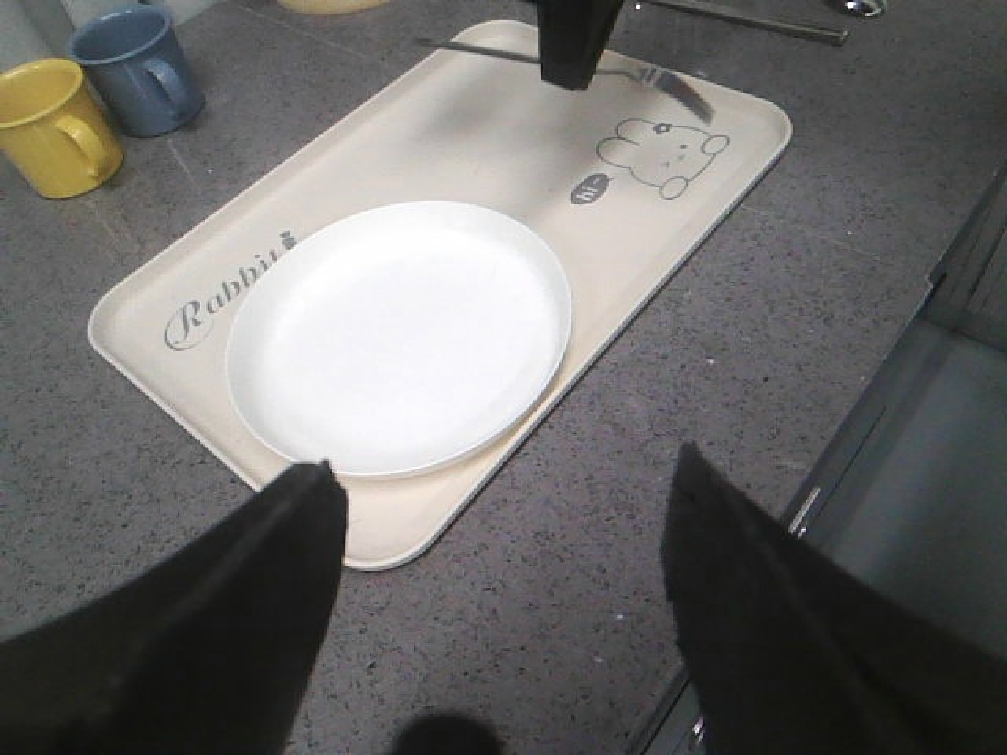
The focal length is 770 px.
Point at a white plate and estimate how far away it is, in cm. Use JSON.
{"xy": [406, 331], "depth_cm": 42.0}
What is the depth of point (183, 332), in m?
0.447
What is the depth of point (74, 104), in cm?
50.6
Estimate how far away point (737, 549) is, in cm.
9.5
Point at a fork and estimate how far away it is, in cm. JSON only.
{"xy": [652, 77], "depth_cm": 53.5}
